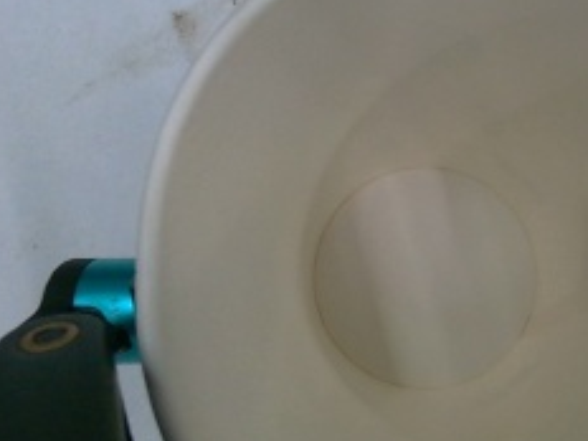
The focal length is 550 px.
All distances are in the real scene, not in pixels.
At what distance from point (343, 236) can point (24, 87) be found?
9.2 cm

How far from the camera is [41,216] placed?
147mm

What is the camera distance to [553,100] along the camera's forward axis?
0.279 feet

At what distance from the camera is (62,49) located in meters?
0.151

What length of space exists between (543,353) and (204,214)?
6.9 cm

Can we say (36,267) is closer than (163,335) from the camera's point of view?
No

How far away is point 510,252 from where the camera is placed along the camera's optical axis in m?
0.114

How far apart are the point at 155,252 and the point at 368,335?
55 mm

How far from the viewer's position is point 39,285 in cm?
14.5

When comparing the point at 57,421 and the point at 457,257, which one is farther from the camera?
the point at 457,257

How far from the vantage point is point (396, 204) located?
116 millimetres

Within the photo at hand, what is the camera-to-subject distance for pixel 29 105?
15.1cm

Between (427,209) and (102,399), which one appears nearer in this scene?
(102,399)

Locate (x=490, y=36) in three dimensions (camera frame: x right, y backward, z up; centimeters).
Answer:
(3.0, -8.2, 2.8)

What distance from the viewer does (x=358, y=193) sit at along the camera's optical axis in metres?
0.116

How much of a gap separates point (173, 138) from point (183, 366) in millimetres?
29

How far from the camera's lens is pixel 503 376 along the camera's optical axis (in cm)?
10.5

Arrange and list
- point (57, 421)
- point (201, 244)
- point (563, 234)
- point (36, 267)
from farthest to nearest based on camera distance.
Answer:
point (36, 267)
point (563, 234)
point (201, 244)
point (57, 421)

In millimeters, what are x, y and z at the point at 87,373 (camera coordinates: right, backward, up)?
(-23, -66, -17)

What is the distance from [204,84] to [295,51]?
0.048 feet

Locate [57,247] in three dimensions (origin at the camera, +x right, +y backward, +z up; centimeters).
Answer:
(-5.7, -14.5, -0.7)

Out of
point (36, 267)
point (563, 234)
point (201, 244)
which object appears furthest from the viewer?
point (36, 267)
